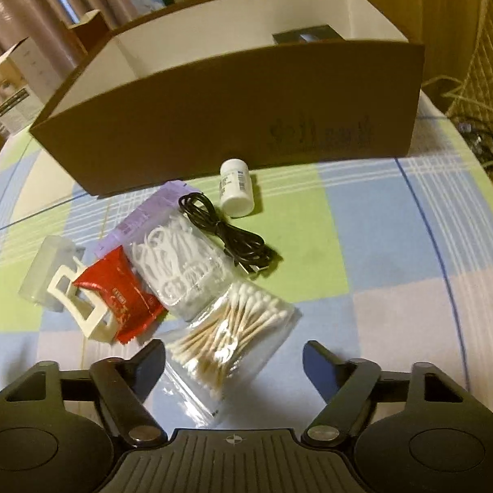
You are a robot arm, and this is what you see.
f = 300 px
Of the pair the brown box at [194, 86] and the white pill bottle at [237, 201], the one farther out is the white pill bottle.
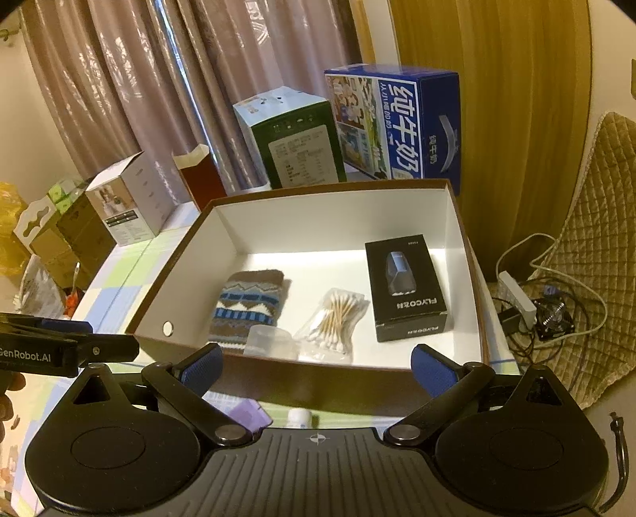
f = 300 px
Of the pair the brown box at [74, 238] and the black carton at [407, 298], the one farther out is the brown box.
